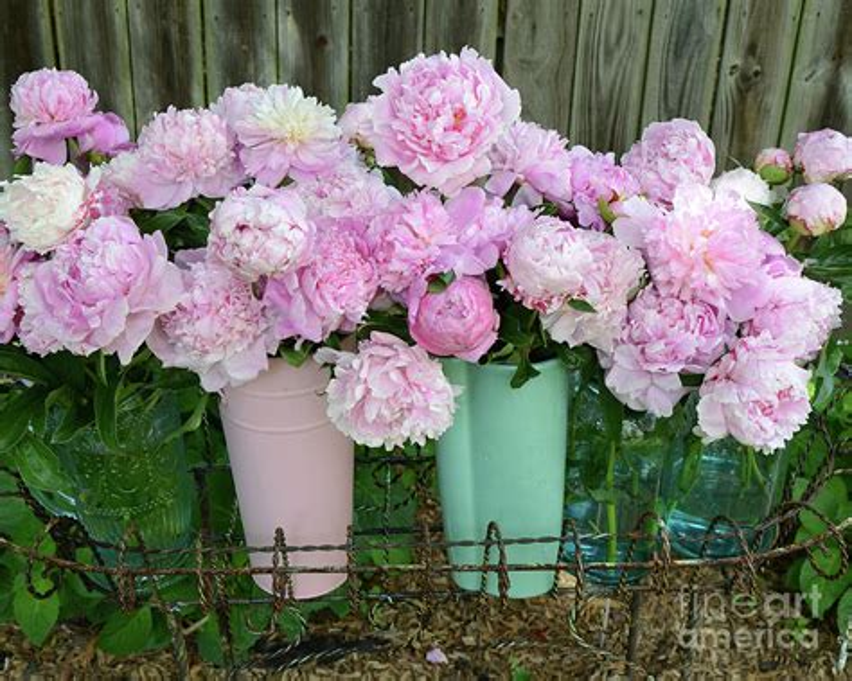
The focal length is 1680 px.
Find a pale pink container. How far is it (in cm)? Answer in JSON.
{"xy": [290, 471], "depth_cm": 156.3}
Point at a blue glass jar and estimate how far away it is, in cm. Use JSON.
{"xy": [613, 482], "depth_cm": 164.6}
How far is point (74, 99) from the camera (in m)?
1.55
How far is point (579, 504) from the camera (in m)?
1.71
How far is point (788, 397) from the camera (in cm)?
144.4
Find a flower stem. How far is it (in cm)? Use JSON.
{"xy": [612, 507], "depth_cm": 165.2}
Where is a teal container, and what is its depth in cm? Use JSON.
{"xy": [505, 471], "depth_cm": 156.0}
